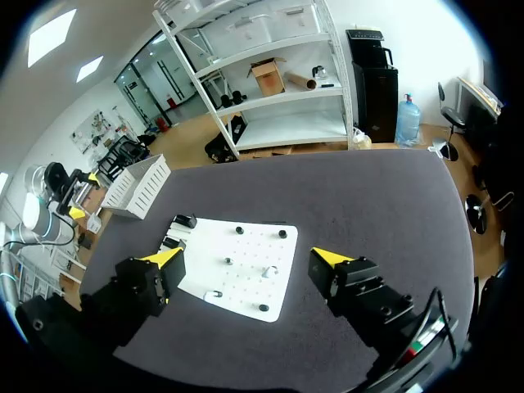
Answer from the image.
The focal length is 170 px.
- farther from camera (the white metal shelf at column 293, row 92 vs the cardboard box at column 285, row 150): cardboard box
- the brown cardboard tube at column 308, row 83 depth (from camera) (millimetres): 1073
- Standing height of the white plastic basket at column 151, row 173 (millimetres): 81
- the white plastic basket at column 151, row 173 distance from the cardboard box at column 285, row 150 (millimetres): 1298
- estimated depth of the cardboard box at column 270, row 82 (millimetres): 1110
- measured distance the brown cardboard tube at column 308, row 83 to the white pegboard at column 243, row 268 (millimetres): 1311
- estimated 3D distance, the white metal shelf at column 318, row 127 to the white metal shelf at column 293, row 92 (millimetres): 465
